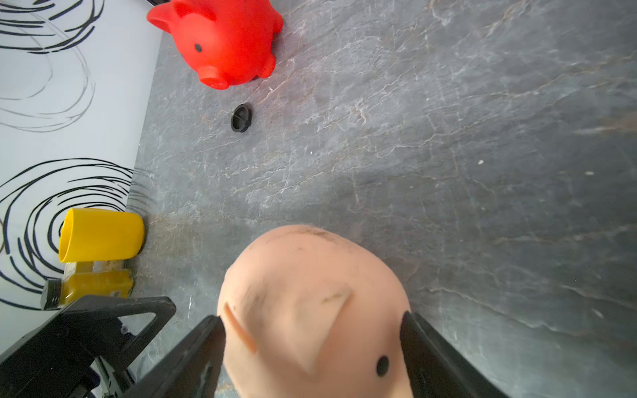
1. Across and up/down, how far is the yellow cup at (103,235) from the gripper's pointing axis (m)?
It's 0.349 m to the left and 0.126 m down in the gripper's frame.
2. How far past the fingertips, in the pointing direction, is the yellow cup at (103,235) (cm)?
23.5 cm ahead.
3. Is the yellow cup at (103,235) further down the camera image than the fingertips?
No.
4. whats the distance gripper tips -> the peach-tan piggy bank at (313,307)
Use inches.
Roughly 0.3 in.
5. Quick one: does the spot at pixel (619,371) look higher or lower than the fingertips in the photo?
In the photo, the spot at pixel (619,371) appears lower than the fingertips.
